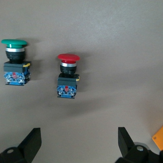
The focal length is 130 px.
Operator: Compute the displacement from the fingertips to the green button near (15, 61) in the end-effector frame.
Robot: left 116 mm / up 87 mm / forward 77 mm
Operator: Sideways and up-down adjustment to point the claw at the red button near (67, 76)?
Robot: left 25 mm / up 60 mm
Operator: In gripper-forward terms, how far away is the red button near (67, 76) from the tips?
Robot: 84 mm
